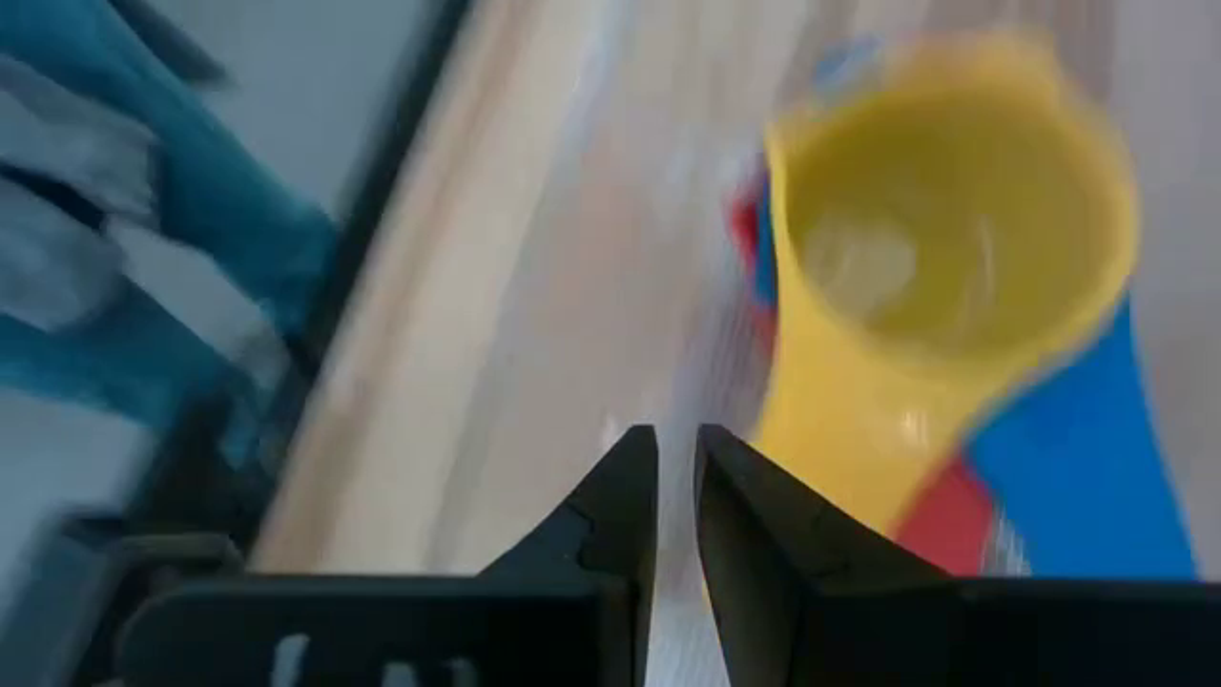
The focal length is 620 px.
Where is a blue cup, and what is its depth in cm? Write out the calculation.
Location: (1078, 449)
Endpoints: (979, 480), (1155, 437)
Apparent span = √((1155 − 979)² + (480 − 437)²) = 181 px
Physical span ≈ 3.7 cm
Depth = focal length × physical span / apparent span = 620 × 3.7 / 181 = 12.7 cm
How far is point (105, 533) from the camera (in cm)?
16.5
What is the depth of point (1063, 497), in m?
0.126
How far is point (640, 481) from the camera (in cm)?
8.1
